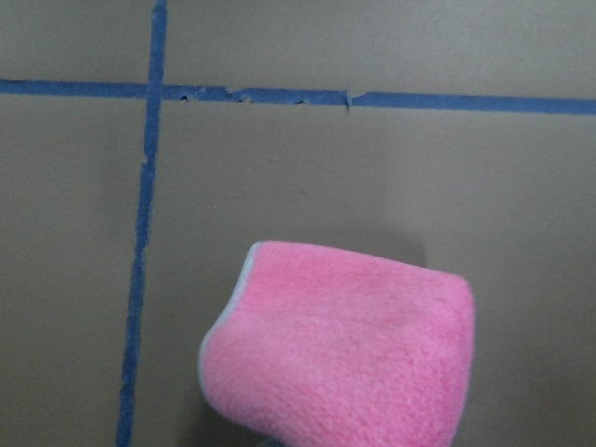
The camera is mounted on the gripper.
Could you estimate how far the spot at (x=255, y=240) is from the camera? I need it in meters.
About 0.320 meters from the camera.

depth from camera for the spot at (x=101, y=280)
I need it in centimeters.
Roughly 32.4 centimeters from the viewpoint.

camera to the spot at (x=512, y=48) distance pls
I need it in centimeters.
I'd say 31.8 centimeters.

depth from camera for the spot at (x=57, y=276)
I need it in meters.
Roughly 0.326 meters from the viewpoint.

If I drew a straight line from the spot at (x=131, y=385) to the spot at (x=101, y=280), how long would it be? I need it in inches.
Roughly 2.7 inches in a straight line.

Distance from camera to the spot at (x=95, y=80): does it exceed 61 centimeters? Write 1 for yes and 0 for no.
0

